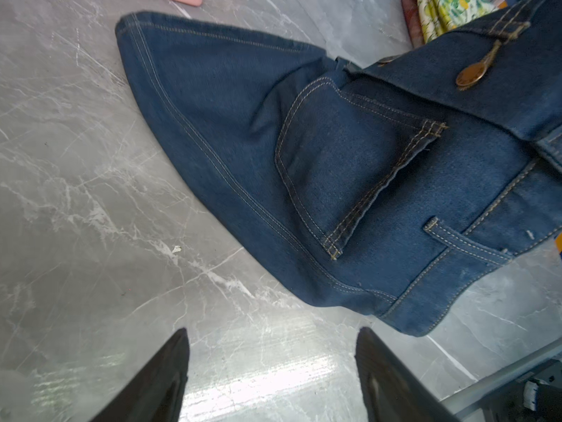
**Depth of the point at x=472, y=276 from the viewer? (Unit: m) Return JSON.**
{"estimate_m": 0.186}

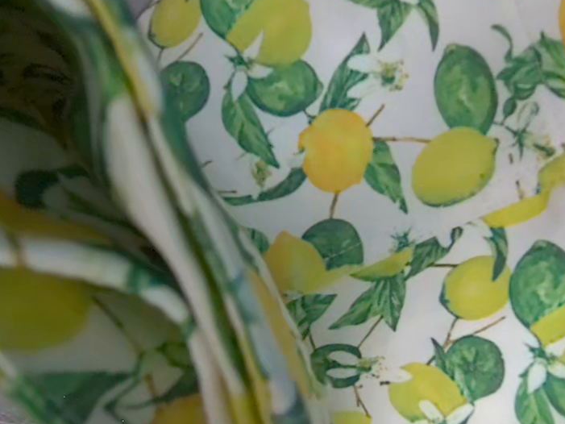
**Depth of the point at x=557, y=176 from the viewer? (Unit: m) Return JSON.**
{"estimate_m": 0.151}

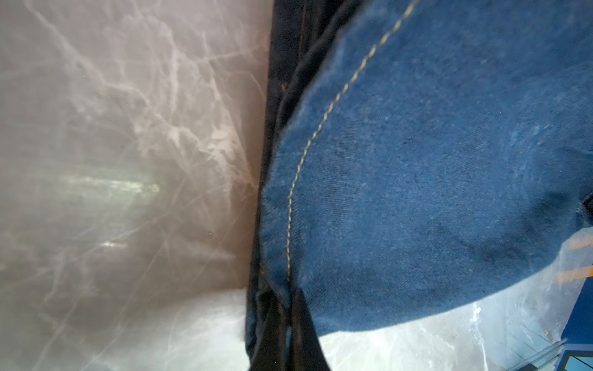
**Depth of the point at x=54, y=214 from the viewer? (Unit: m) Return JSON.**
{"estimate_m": 0.069}

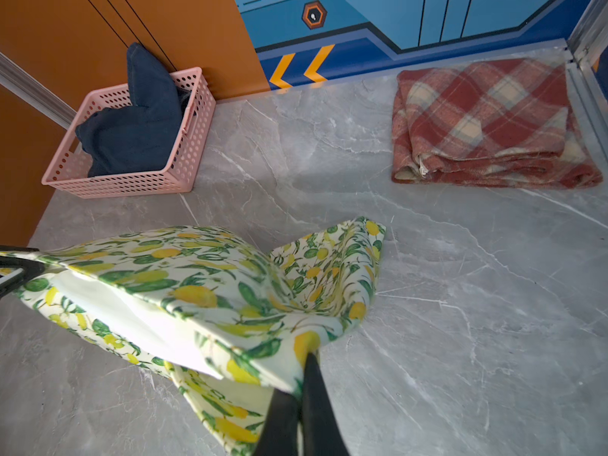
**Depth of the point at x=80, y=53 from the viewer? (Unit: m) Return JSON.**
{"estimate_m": 0.562}

